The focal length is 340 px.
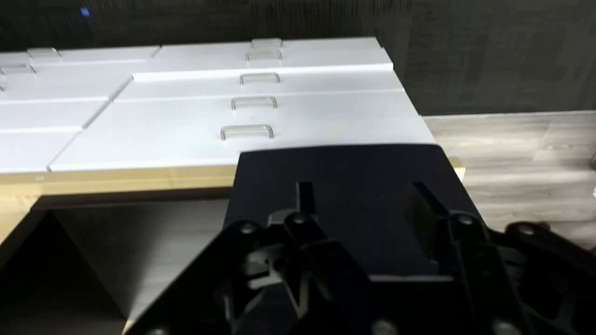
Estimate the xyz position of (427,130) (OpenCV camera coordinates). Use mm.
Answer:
(271, -82, 729)

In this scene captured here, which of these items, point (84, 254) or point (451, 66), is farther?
point (451, 66)

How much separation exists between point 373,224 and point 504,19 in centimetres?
134.8

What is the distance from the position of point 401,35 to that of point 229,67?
739mm

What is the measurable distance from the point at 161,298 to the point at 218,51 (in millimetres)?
1224

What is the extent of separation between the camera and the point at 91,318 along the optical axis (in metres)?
0.721

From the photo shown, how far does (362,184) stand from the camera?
1.542ft

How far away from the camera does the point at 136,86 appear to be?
3.230ft

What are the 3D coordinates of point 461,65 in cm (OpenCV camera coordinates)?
(68.9, -44.1, 146.0)

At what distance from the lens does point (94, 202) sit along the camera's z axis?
63.2 cm

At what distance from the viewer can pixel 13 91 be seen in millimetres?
992

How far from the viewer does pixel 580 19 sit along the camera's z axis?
53.16 inches

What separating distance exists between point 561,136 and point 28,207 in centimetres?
211.0

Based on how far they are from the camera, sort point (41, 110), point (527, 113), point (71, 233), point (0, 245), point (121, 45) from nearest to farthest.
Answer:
point (0, 245) → point (71, 233) → point (41, 110) → point (121, 45) → point (527, 113)

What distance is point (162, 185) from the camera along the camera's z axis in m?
0.647

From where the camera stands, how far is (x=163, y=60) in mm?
1153

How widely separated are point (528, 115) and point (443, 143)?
39.3cm

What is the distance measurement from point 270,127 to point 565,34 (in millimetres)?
1386

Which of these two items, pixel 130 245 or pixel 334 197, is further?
pixel 130 245

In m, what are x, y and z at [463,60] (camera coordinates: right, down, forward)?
(0.695, -0.457, 1.449)

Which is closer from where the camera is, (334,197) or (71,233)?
(334,197)

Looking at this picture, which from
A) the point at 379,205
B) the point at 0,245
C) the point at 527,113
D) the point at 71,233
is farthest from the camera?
the point at 527,113

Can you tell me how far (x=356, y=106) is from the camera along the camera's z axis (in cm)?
82.8
